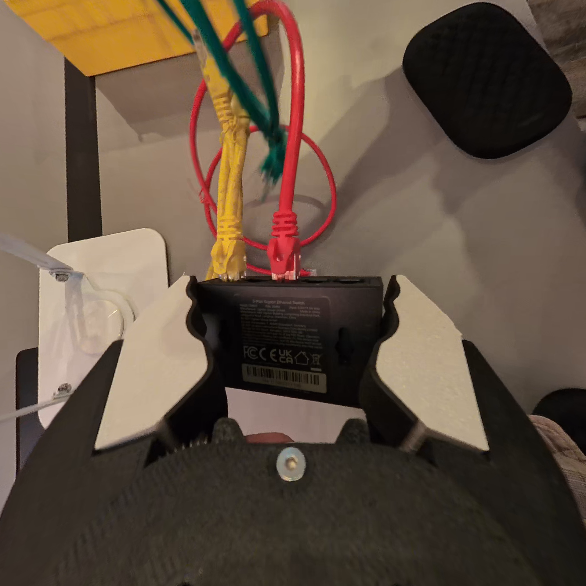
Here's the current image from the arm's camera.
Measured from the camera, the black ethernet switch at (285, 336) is 10.5 cm away.
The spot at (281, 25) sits 33.0 cm from the camera.
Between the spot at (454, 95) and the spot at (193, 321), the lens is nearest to the spot at (193, 321).
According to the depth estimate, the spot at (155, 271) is 29.4 cm from the camera.
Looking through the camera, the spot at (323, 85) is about 31.2 cm away.
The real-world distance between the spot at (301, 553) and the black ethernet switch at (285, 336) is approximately 7.0 cm.
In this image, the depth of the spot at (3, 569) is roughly 4.0 cm.
